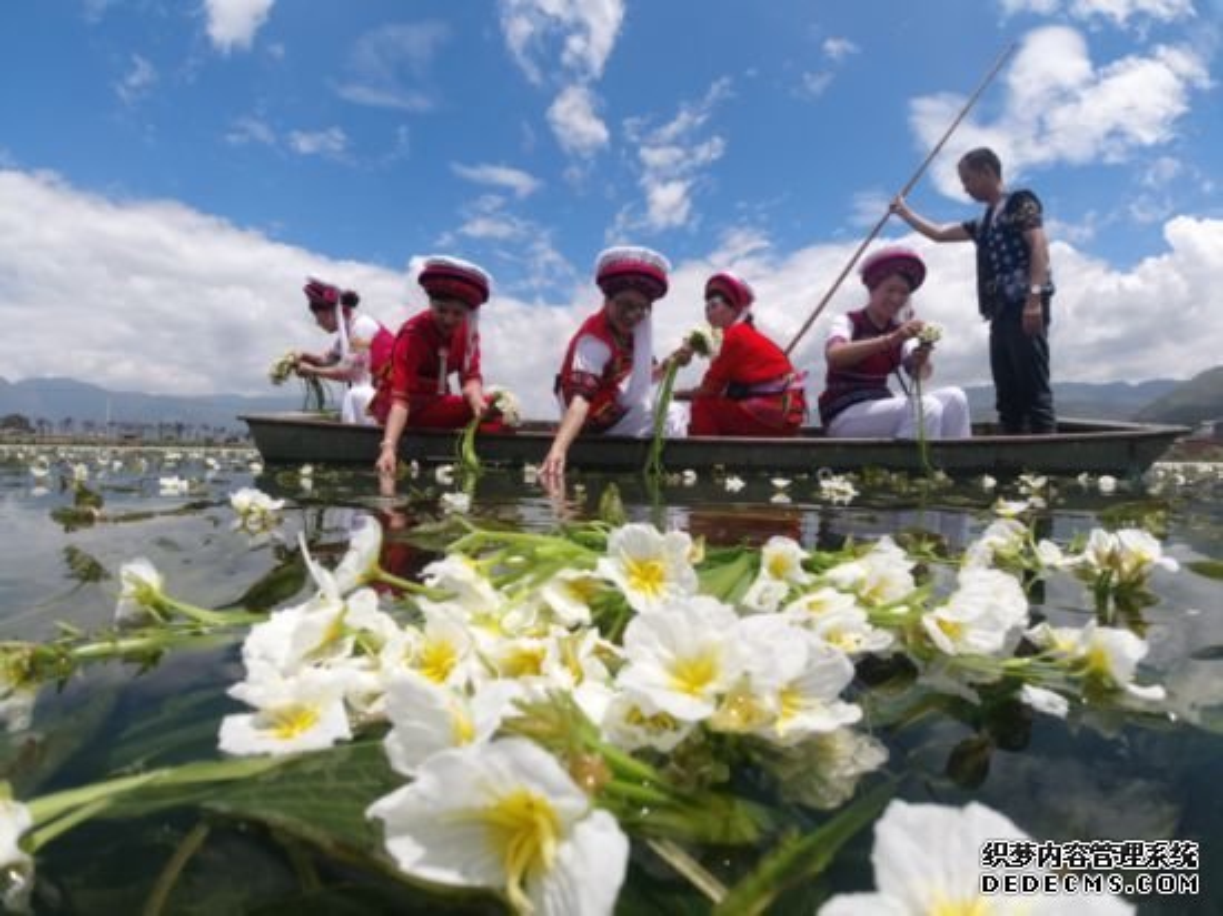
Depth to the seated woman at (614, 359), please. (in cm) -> 483 cm
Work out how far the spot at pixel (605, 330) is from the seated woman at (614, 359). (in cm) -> 16 cm
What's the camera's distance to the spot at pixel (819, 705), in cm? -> 135 cm
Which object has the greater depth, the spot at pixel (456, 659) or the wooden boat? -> the wooden boat
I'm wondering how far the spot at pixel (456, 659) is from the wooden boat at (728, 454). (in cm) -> 333 cm
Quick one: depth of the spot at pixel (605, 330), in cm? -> 479 cm
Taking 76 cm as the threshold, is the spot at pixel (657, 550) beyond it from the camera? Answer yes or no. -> yes
